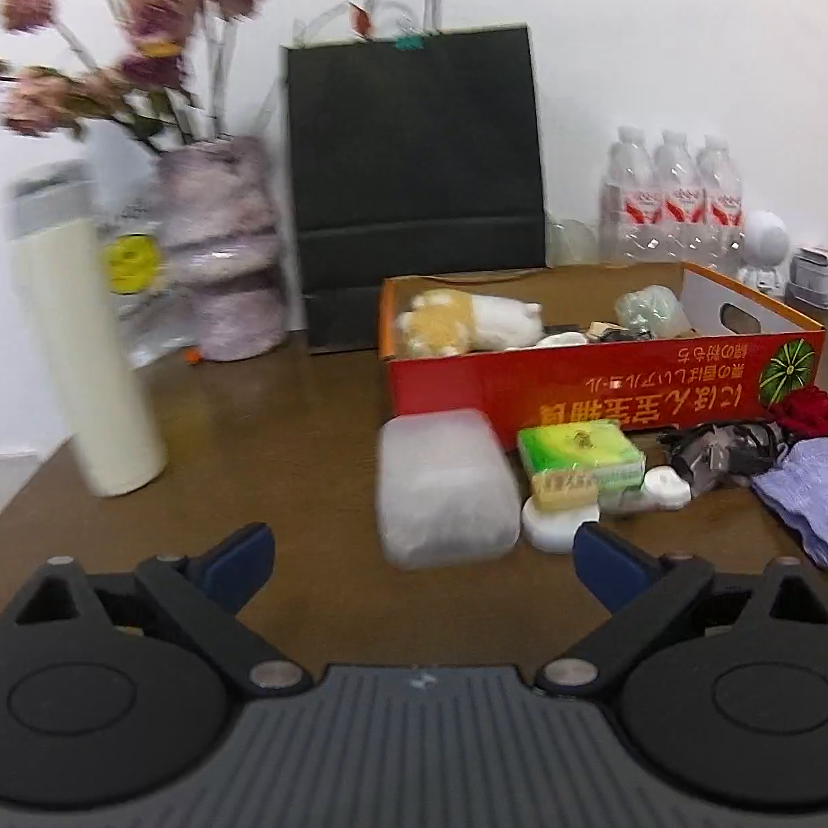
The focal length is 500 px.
Express the location of the green packet relative to the camera as a 3D vector in m, with the axes being x right, y down, z forward. (0.098, 0.024, 0.279)
